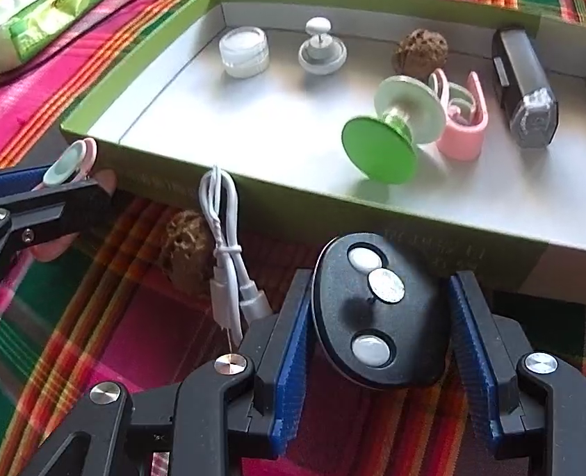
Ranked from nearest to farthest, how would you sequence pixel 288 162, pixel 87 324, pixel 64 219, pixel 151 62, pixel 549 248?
pixel 549 248
pixel 64 219
pixel 87 324
pixel 288 162
pixel 151 62

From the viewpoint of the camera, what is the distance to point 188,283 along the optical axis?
0.142 m

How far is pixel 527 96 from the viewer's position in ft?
0.497

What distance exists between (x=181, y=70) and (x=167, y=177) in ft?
0.360

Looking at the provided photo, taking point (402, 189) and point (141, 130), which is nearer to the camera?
point (402, 189)

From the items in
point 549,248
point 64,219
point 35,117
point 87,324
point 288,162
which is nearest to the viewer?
point 549,248

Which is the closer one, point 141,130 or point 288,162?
point 288,162

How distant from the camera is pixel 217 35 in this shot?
258 millimetres

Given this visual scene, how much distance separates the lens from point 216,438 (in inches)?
2.61

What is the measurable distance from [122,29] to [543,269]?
1.094ft

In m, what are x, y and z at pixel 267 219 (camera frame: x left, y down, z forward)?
(0.009, -0.007, 0.154)

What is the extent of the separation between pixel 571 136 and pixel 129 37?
0.305 metres

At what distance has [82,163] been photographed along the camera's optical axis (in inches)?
5.83

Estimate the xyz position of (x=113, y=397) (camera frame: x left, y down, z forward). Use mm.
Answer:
(36, 32, 75)

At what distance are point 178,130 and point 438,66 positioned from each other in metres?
0.135

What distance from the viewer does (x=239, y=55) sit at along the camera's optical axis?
8.44 inches

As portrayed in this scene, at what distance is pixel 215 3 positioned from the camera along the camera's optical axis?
0.802 ft

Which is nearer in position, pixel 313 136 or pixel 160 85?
pixel 313 136

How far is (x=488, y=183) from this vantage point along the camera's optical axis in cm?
16.2

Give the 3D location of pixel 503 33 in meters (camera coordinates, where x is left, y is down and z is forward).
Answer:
(-0.103, -0.101, 0.177)

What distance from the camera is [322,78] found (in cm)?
21.6

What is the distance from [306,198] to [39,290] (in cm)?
13.5

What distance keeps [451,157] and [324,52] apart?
0.086 metres
